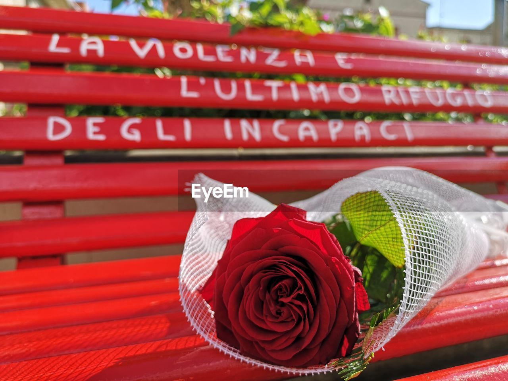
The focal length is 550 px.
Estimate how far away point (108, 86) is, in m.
0.616
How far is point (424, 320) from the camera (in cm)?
36.6
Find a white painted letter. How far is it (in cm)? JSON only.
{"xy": [147, 47], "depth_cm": 64.9}
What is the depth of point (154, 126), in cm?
62.0
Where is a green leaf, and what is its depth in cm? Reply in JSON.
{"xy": [375, 225], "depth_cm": 36.5}
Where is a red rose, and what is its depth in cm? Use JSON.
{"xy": [285, 290], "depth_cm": 29.6}
